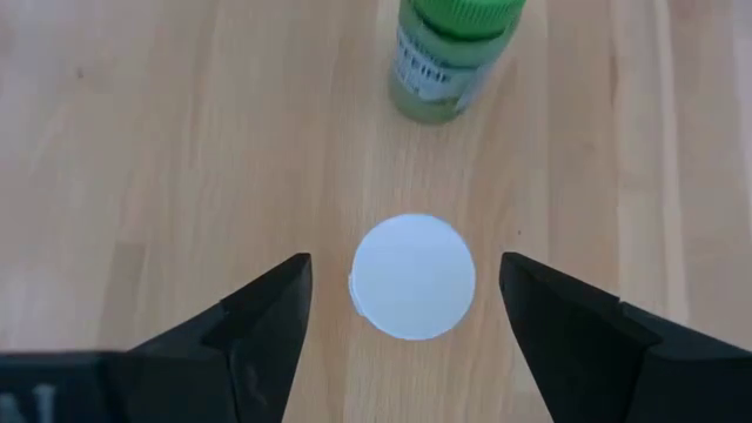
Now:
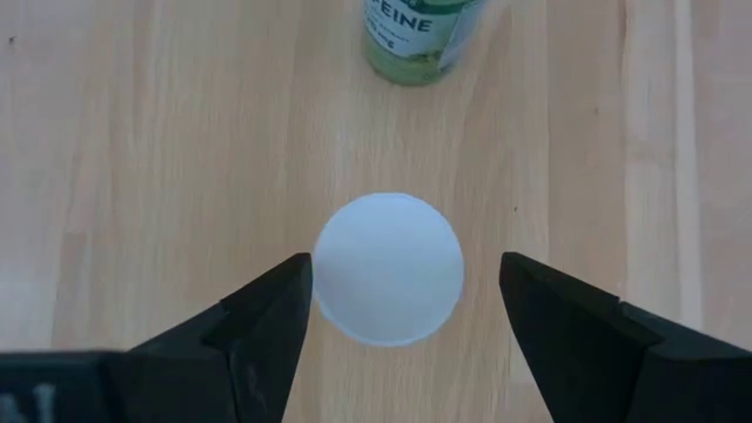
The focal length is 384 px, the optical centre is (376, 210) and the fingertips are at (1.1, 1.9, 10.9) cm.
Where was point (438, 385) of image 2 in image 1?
[450, 386]
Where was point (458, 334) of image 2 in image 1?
[468, 339]
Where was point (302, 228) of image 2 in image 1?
[334, 244]
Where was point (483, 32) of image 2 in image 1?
[493, 83]
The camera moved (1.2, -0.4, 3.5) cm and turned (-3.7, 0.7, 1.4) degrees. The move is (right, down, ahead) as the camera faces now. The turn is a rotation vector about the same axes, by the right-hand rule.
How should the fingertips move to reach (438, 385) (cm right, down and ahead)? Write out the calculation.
Match in image 1: (450, 386)
Lens distortion: small
Corrected for the turn = (450, 386) rotated by (3.7, -0.7, -1.4) degrees = (447, 355)
Shift in y = 355 - 385 = -30 px
Pixels from centre = 355 - 210 = 145 px
Depth = (focal length * move down - pixels from centre * move ahead) / shift = (384 * (-0.4) - 145 * 3.5) / (-30) = (-153.6 - 507.5) / (-30) = -661.1 / (-30) = 22.0 cm
Right of the camera = (x - centre x) * depth / focal length = (438 - 376) * 22.0 / 384 = 3.6 cm
Down from the camera = (y - centre y) * depth / focal length = (385 - 210) * 22.0 / 384 = 10.0 cm
From the fingertips = (right, down, depth) - fingertips = (3.6, 10.0, 22.0) - (1.1, 1.9, 10.9) = (2.5, 8.1, 11.1) cm
Is that point where the fingertips would close? no
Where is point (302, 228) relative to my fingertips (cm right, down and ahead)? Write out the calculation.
Match in image 1: (334, 244)
Lens distortion: small
Corrected for the turn = (334, 244) rotated by (3.7, -0.7, -1.4) degrees = (330, 220)
Shift in x = 330 - 302 = 28 px
Pixels from centre = 330 - 376 = -46 px
Depth = (focal length * move right - pixels from centre * move ahead) / shift = (384 * 1.2 - (-46) * 3.5) / 28 = (460.8 - (-161)) / 28 = 621.8 / 28 = 22.2 cm
Right of the camera = (x - centre x) * depth / focal length = (302 - 376) * 22.2 / 384 = -4.3 cm
Down from the camera = (y - centre y) * depth / focal length = (228 - 210) * 22.2 / 384 = 1.0 cm
From the fingertips = (right, down, depth) - fingertips = (-4.3, 1.0, 22.2) - (1.1, 1.9, 10.9) = (-5.4, -0.9, 11.3) cm
Is that point where the fingertips would close? no
